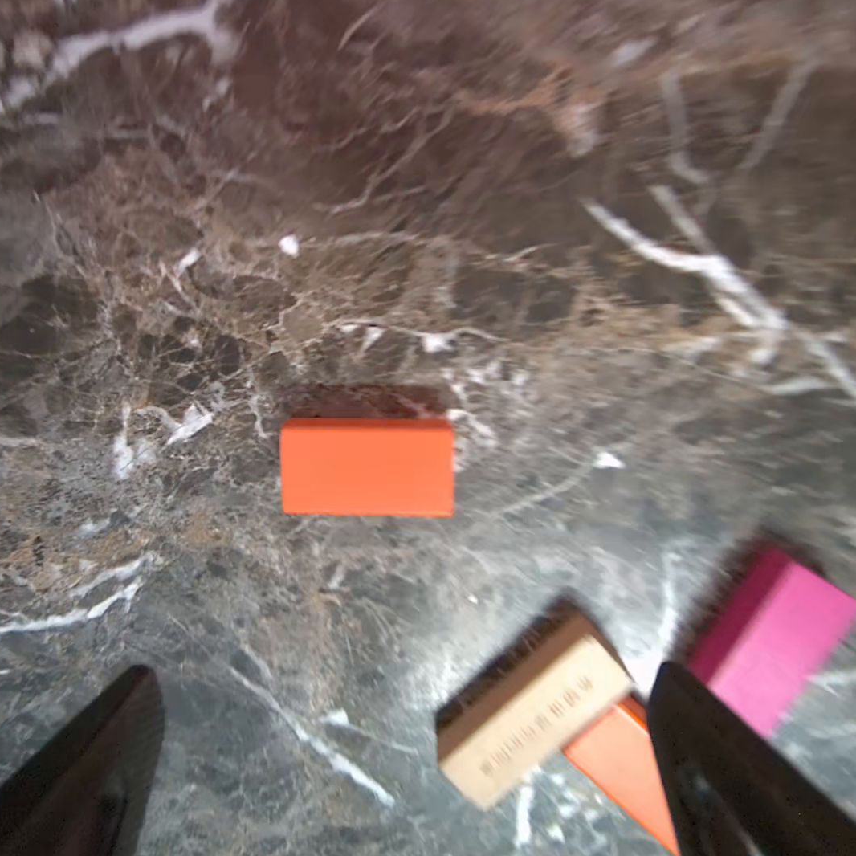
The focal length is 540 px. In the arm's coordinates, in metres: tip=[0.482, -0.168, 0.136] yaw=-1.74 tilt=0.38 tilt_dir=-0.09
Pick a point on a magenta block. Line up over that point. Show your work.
Magenta block: at (790, 616)
Going straight down, the gripper lands at: (408, 517)
Gap right in the picture ≈ 0.132 m
Gap up in the picture ≈ -0.033 m
Picture right, in the arm's axes = (cos(yaw), sin(yaw)) = (cos(-1.74), sin(-1.74)) = (-0.168, -0.986)
Picture up, in the arm's axes = (-sin(yaw), cos(yaw)) = (0.986, -0.168)
Move = gap right * picture right + gap up * picture up = 0.132 * (-0.168, -0.986) + (-0.033) * (0.986, -0.168) = (-0.055, -0.125) m
New position = tip + move = (0.482, -0.168) + (-0.055, -0.125) = (0.427, -0.293) m
Length of the move = sqrt((-0.055)^2 + (-0.125)^2) = 0.137 m
Lined up before the move (within 0.02 m)? 0.137 >= 0.02, so no
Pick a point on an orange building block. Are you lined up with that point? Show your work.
Orange building block: at (356, 466)
Going straight down, the gripper lands at: (408, 517)
Gap right in the picture ≈ -0.017 m
Gap up in the picture ≈ 0.016 m
Picture right, in the arm's axes = (cos(yaw), sin(yaw)) = (cos(-1.74), sin(-1.74)) = (-0.168, -0.986)
Picture up, in the arm's axes = (-sin(yaw), cos(yaw)) = (0.986, -0.168)
Move = gap right * picture right + gap up * picture up = -0.017 * (-0.168, -0.986) + 0.016 * (0.986, -0.168) = (0.019, 0.014) m
New position = tip + move = (0.482, -0.168) + (0.019, 0.014) = (0.501, -0.154) m
Length of the move = sqrt(0.019^2 + 0.014^2) = 0.024 m
Lined up (within 0.02 m)? 0.024 >= 0.02, so no
